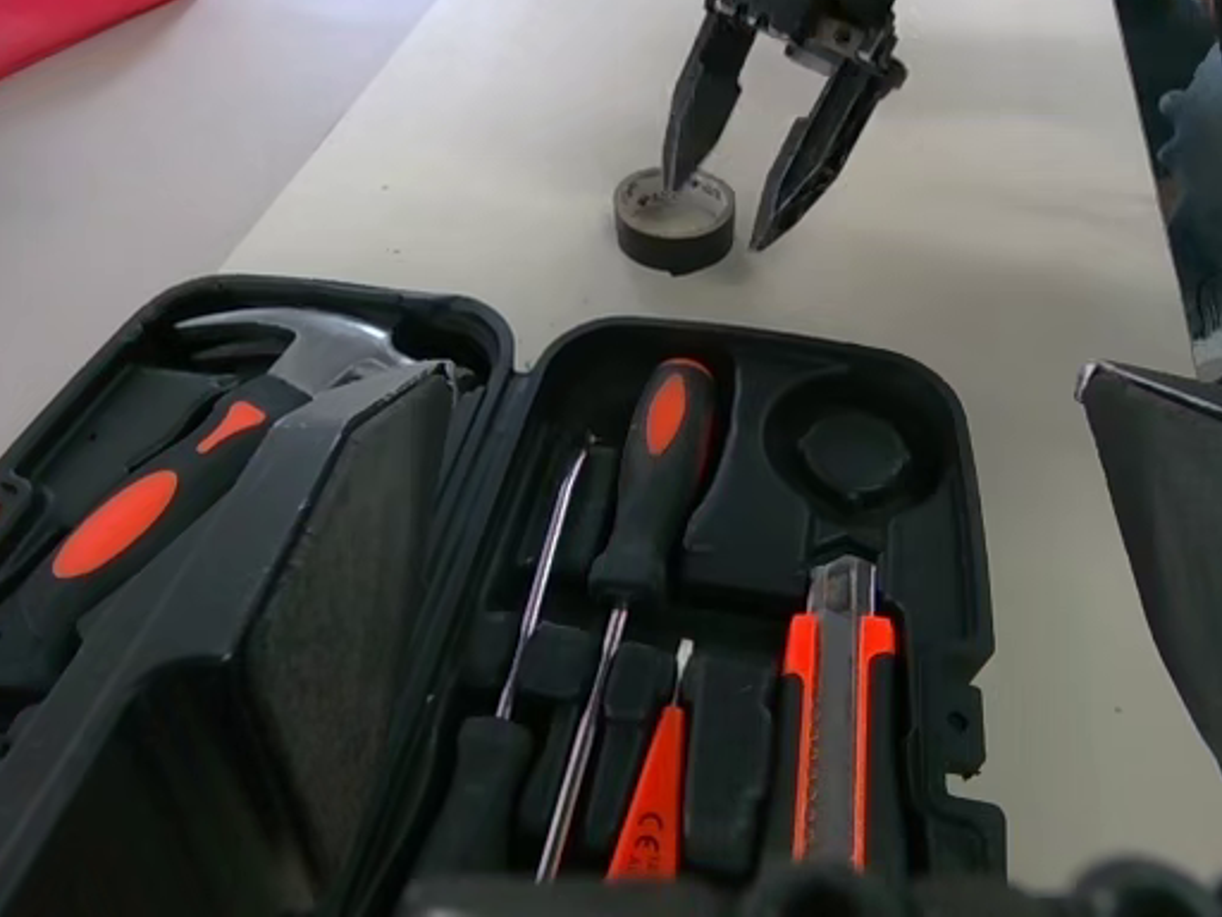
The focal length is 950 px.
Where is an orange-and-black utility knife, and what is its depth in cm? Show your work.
Location: (834, 810)
Opposite edges: (779, 716), (891, 716)
Span in the image = 891 - 779 = 112 px
True span ≈ 2.7 cm
Depth = focal length × true span / span in the image = 950 × 2.7 / 112 = 22.9 cm
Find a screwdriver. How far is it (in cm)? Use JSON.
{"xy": [671, 438], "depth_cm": 28.4}
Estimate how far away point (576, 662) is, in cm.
24.0
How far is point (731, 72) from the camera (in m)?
0.351
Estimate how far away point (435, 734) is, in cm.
22.7
